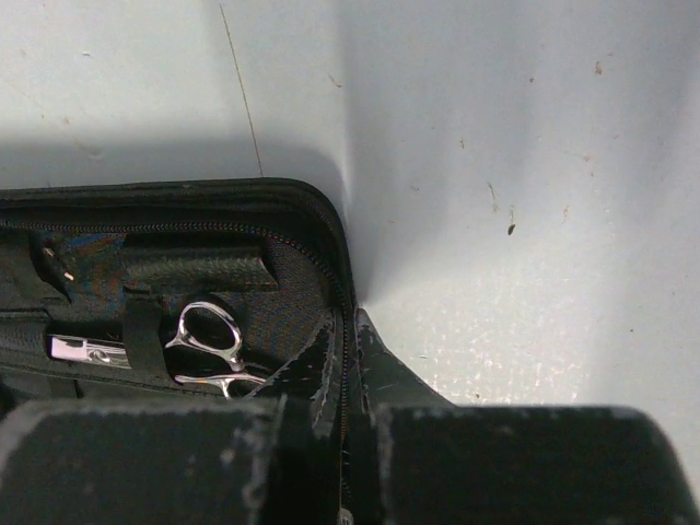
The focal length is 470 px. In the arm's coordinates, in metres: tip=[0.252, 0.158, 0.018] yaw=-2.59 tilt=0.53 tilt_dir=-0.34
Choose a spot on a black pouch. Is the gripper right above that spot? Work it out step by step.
Black pouch: at (30, 270)
Where the gripper would land: (355, 305)
Gap right in the picture ≈ -0.128 m
Gap up in the picture ≈ -0.001 m
Picture right, in the arm's axes = (cos(yaw), sin(yaw)) = (cos(-2.59), sin(-2.59)) = (-0.852, -0.524)
Picture up, in the arm's axes = (-sin(yaw), cos(yaw)) = (0.524, -0.852)
Move = gap right × picture right + gap up × picture up = -0.128 × (-0.852, -0.524) + (-0.001) × (0.524, -0.852) = (0.109, 0.068) m
New position = tip + move = (0.252, 0.158) + (0.109, 0.068) = (0.361, 0.226) m
Distance to move = √(0.109² + 0.068²) = 0.128 m
Lined up (within 0.02 m)? 0.128 ≥ 0.02, so no
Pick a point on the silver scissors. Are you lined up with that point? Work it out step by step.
Silver scissors: at (185, 339)
Where the gripper would land: (355, 305)
Gap right in the picture ≈ -0.060 m
Gap up in the picture ≈ -0.019 m
Picture right, in the arm's axes = (cos(yaw), sin(yaw)) = (cos(-2.59), sin(-2.59)) = (-0.852, -0.524)
Picture up, in the arm's axes = (-sin(yaw), cos(yaw)) = (0.524, -0.852)
Move = gap right × picture right + gap up × picture up = -0.060 × (-0.852, -0.524) + (-0.019) × (0.524, -0.852) = (0.041, 0.048) m
New position = tip + move = (0.252, 0.158) + (0.041, 0.048) = (0.293, 0.206) m
Distance to move = √(0.041² + 0.048²) = 0.063 m
Lined up (within 0.02 m)? 0.063 ≥ 0.02, so no
